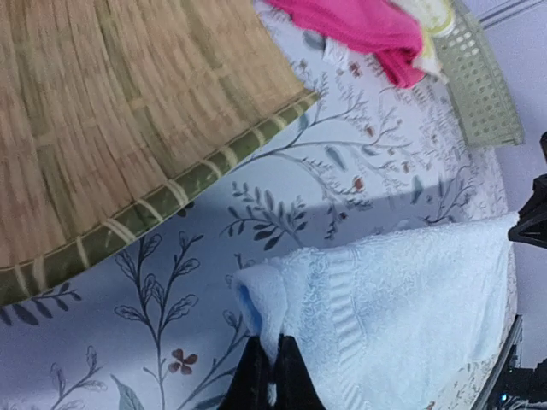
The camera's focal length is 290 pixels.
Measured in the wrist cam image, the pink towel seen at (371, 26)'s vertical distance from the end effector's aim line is 14 centimeters up.
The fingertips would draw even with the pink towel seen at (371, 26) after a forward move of 21 centimeters.
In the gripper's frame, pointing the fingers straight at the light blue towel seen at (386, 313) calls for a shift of 7 centimeters right and 5 centimeters down.
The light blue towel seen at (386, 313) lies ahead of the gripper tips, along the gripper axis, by 5 centimeters.
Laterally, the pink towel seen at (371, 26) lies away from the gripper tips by 9 centimeters right.
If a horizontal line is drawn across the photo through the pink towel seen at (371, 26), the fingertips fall below it.
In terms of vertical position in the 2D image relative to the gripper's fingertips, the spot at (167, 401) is further down.
